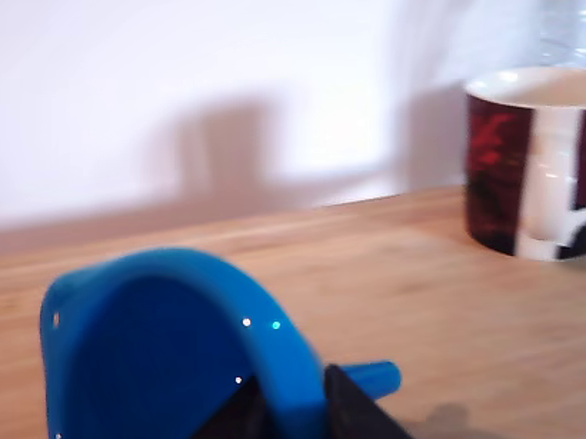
How far away does the point at (243, 318) sit from the point where this was shot? Tell me briefly.
Answer:
Looks like 11.6 cm.
Is the separation between the point at (383, 421) and the camera under 25 cm? Answer yes or no.
Answer:
Yes.
Of the point at (395, 150) and the point at (539, 399), is the latter farther from the camera? Answer yes or no.
Answer:
No.
Work out how far the point at (140, 27) is from the camera's viewpoint. Tell me briefly.
Answer:
About 47.0 cm from the camera.
which is deeper the point at (53, 276) or the point at (12, 398)
Tell me briefly.
Answer:
Looks like the point at (53, 276).
Distance from the point at (243, 318) to the point at (12, 398)? Tell me briefly.
Answer:
17.5 cm or so.
The point at (140, 27) and the point at (53, 276): distance? Tell me briefly.
Answer:
It's about 21.1 cm.
